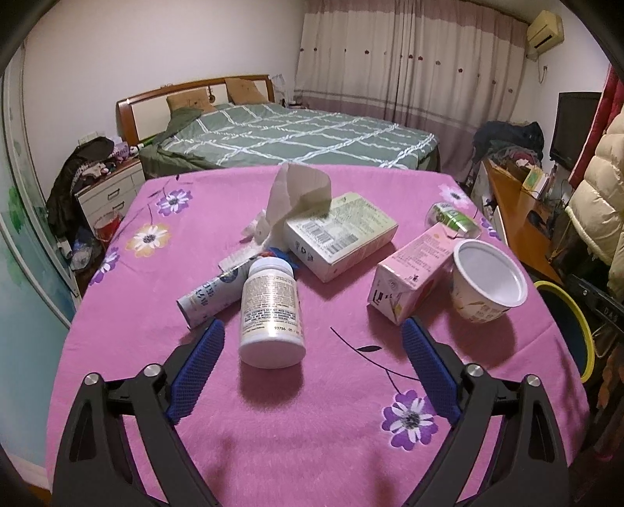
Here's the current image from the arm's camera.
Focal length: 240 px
1. At which pixel can you see the white pill bottle, and how far away, in centimetres?
272,312, 15.7 centimeters
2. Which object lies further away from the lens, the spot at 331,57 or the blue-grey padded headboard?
can't see any blue-grey padded headboard
3. Given 300 centimeters, is the spot at 281,136 nearer the camera than that?
yes
4. Give a pixel on the green jar, and its distance along the optical axis in centimetres.
452,218, 26.3 centimeters
5. Depth to the green-white box, please. In centimetres, please. Leave out the unit.
24.5
6. What's the distance from my viewpoint to the spot at 474,374, in centimetres? Leave out the unit.
6.2
7. Could you estimate how much farther the spot at 327,77 is from the camera than the crumpled tissue at pixel 300,195, in centimetres? Leave out the unit.
233.2
